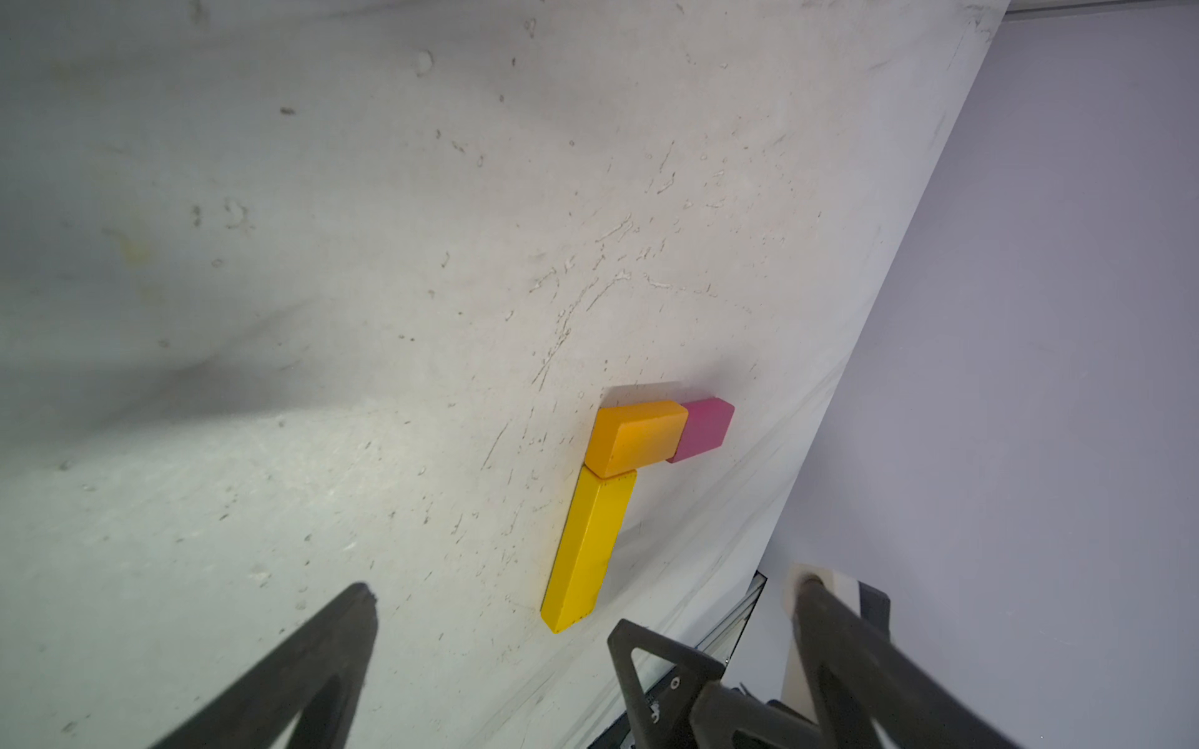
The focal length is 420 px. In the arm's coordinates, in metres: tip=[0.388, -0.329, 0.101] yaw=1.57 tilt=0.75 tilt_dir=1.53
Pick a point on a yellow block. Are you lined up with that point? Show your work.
Yellow block: at (601, 495)
Spot straight below the gripper: (435, 440)
Error right in the picture ~ 0.069 m
Error up in the picture ~ -0.059 m
Picture right, in the arm's axes = (cos(yaw), sin(yaw)) = (cos(1.57), sin(1.57)) = (0.001, 1.000)
Picture up, in the arm's axes = (-sin(yaw), cos(yaw)) = (-1.000, 0.001)
Move = error right * picture right + error up * picture up = 0.069 * (0.001, 1.000) + (-0.059) * (-1.000, 0.001) = (0.059, 0.069) m
New position = tip + move = (0.388, -0.329) + (0.059, 0.069) = (0.447, -0.260) m
Length of the move = sqrt(0.059**2 + 0.069**2) = 0.091 m
Lined up (within 0.02 m)? 0.091 >= 0.02, so no
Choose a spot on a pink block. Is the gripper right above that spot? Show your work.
Pink block: at (709, 414)
Spot straight below the gripper: (435, 440)
Error right in the picture ~ 0.158 m
Error up in the picture ~ -0.055 m, ignoring height (the point only appears above the landing spot because of the viewpoint)
Picture right, in the arm's axes = (cos(yaw), sin(yaw)) = (cos(1.57), sin(1.57)) = (0.001, 1.000)
Picture up, in the arm's axes = (-sin(yaw), cos(yaw)) = (-1.000, 0.001)
Move = error right * picture right + error up * picture up = 0.158 * (0.001, 1.000) + (-0.055) * (-1.000, 0.001) = (0.055, 0.158) m
New position = tip + move = (0.388, -0.329) + (0.055, 0.158) = (0.443, -0.171) m
Length of the move = sqrt(0.055**2 + 0.158**2) = 0.167 m
Lined up (within 0.02 m)? 0.167 >= 0.02, so no
